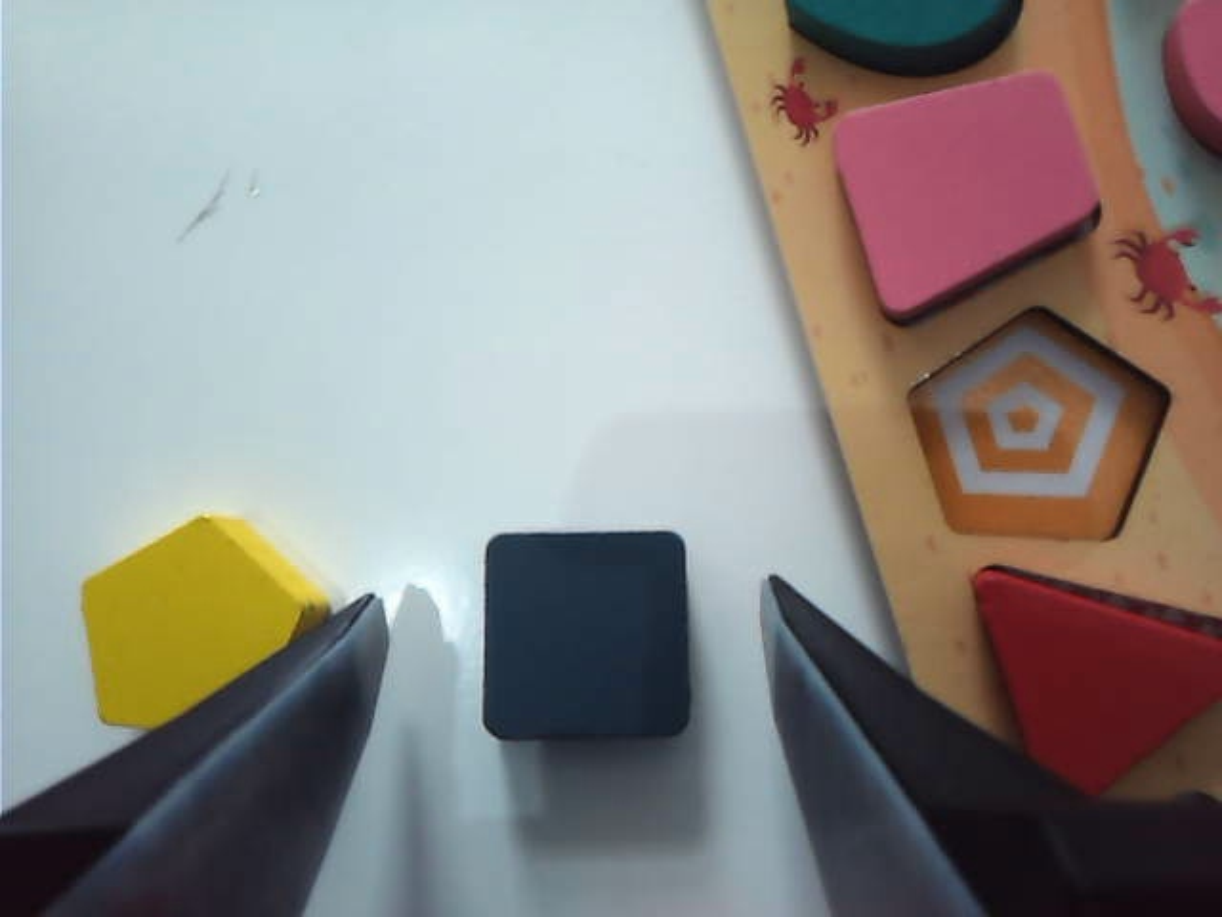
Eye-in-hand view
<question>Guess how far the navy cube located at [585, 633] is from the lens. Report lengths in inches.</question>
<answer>5.3 in.</answer>
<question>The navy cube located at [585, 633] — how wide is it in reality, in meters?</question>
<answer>0.032 m.</answer>
